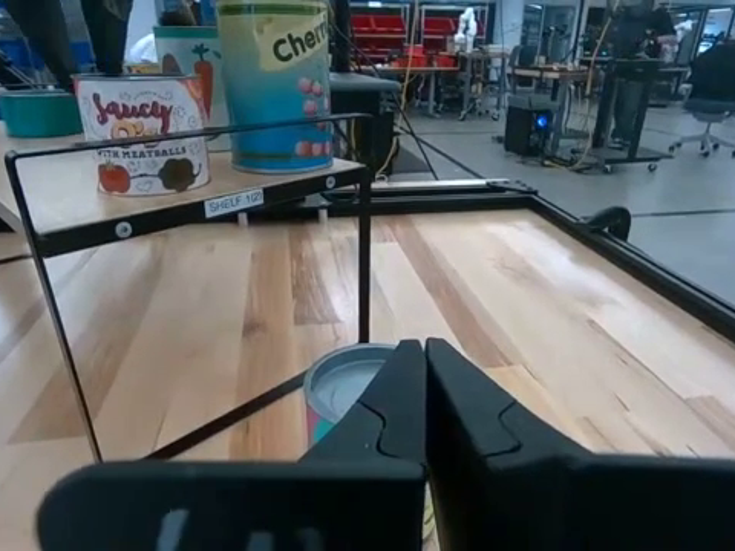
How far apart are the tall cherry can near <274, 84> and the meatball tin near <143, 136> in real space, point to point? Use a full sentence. The Euclidean distance from the tall cherry can near <274, 84> to the meatball tin near <143, 136> measures 9.1 centimetres.
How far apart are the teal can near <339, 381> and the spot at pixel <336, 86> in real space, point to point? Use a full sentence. The Euclidean distance from the teal can near <339, 381> to the spot at pixel <336, 86> measures 97.1 centimetres.
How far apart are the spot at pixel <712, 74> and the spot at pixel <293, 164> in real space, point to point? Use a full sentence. The Euclidean distance from the spot at pixel <712, 74> to the spot at pixel <293, 164> measures 552.5 centimetres.
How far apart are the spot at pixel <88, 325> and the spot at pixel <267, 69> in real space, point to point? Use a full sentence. The Euclidean distance from the spot at pixel <88, 325> to the spot at pixel <267, 69> measures 28.7 centimetres.
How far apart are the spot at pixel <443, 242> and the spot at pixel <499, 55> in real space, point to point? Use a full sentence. The Euclidean distance from the spot at pixel <443, 242> to the spot at pixel <499, 55> measures 461.0 centimetres.
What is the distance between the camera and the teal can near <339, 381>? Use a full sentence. As far as I can tell, the teal can near <339, 381> is 23.4 centimetres from the camera.
